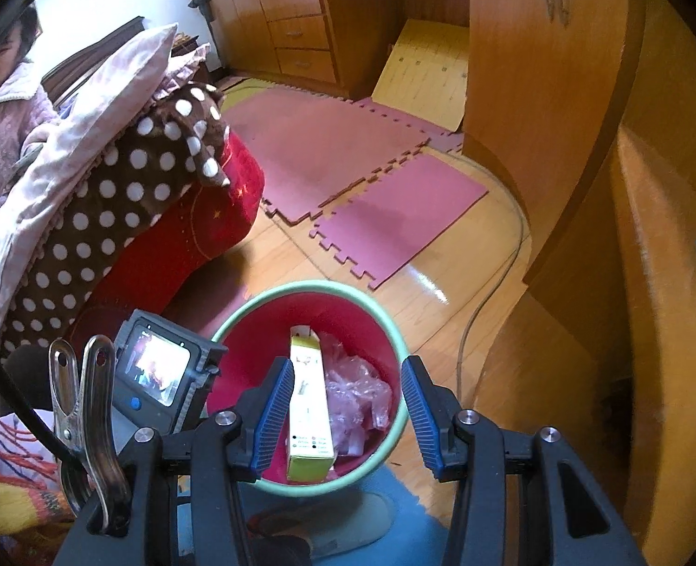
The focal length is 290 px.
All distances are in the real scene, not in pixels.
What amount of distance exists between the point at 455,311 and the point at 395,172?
0.453 m

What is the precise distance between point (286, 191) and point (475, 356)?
675 millimetres

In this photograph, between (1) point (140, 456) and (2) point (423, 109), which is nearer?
(1) point (140, 456)

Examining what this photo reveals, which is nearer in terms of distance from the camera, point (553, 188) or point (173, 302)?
point (553, 188)

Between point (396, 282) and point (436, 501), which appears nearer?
point (436, 501)

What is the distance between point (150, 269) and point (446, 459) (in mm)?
539

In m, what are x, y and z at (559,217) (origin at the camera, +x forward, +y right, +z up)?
(0.310, 0.293, 0.093)

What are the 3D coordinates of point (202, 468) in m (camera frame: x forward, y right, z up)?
(0.054, -0.037, -0.047)

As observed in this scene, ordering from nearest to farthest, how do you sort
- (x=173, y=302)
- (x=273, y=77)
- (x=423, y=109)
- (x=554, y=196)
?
1. (x=554, y=196)
2. (x=173, y=302)
3. (x=423, y=109)
4. (x=273, y=77)

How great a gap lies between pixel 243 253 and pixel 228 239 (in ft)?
0.628

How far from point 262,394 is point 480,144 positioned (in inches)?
34.58

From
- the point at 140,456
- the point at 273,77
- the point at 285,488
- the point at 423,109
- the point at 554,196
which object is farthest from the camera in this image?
the point at 273,77

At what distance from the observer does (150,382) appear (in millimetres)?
184

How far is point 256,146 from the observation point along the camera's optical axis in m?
0.987

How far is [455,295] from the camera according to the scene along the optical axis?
588mm

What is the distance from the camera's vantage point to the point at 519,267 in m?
0.598

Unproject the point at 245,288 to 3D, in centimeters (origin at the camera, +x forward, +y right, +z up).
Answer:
(66.9, -25.1, -1.2)

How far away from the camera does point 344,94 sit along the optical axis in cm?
106.3

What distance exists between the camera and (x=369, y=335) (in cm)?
36.1

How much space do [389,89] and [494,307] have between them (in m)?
0.972

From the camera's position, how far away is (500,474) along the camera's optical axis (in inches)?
2.08

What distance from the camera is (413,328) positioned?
1.859 ft

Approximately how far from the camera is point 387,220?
0.708 m
